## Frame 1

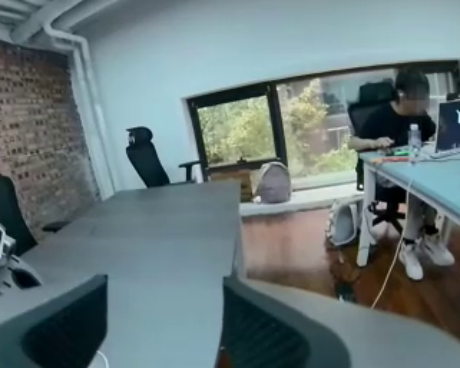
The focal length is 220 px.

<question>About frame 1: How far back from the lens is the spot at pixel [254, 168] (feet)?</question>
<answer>8 ft</answer>
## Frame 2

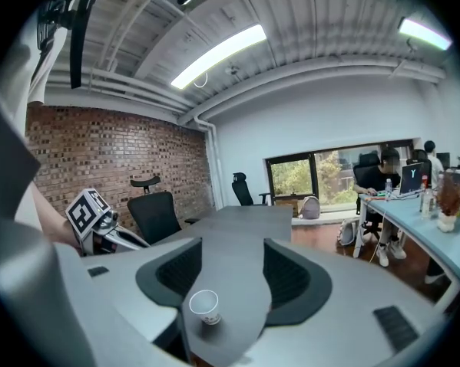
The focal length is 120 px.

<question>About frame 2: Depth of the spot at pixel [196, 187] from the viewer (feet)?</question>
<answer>8 ft</answer>
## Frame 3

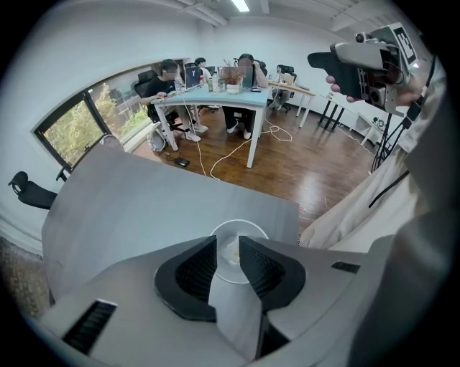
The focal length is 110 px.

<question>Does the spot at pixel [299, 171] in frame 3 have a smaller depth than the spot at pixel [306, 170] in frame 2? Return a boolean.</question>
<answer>true</answer>
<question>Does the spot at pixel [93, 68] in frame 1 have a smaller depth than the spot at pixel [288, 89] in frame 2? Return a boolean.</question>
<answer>false</answer>
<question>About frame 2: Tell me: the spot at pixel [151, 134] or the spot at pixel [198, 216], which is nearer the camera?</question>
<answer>the spot at pixel [151, 134]</answer>
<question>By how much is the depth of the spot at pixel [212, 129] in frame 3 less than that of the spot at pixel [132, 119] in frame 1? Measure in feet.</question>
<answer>1 ft</answer>
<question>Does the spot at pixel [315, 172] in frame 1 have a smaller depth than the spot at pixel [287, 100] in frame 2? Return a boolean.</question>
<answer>false</answer>
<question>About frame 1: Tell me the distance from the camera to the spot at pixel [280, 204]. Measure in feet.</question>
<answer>8 ft</answer>
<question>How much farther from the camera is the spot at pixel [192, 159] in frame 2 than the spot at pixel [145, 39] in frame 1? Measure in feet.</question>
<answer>2 ft</answer>
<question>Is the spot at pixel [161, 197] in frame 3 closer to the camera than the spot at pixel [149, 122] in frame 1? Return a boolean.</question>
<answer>true</answer>
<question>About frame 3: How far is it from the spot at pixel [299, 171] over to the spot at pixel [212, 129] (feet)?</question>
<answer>5 ft</answer>
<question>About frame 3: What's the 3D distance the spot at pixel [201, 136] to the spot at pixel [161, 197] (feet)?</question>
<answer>5 ft</answer>
